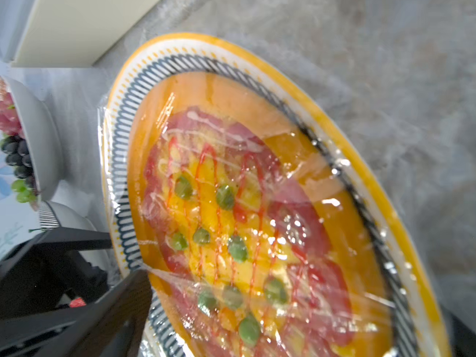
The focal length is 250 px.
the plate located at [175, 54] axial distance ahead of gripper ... 5.7 centimeters
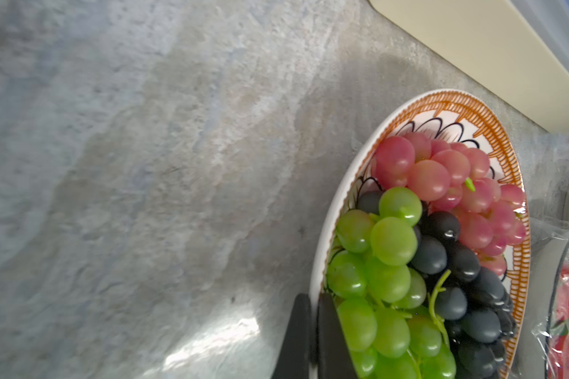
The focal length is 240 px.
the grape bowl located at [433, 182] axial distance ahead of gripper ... 3.5 centimeters
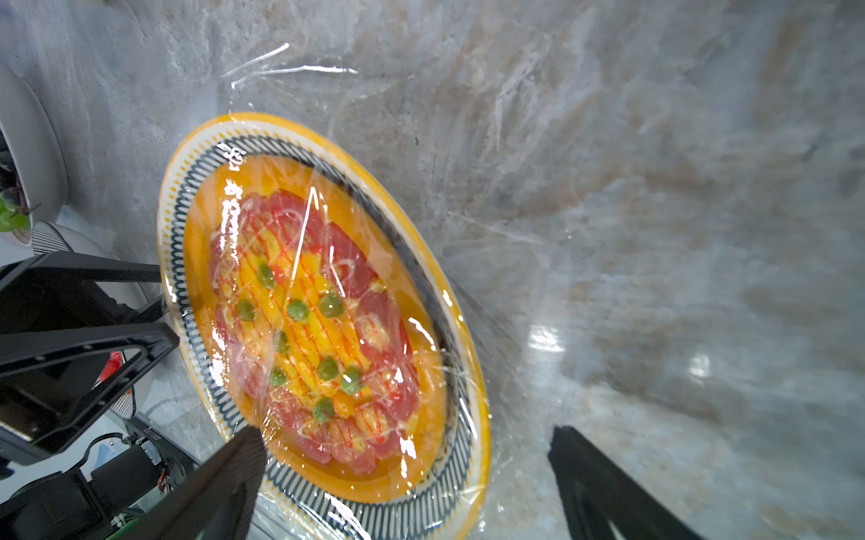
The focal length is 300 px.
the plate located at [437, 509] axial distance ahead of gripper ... 1.1 centimeters
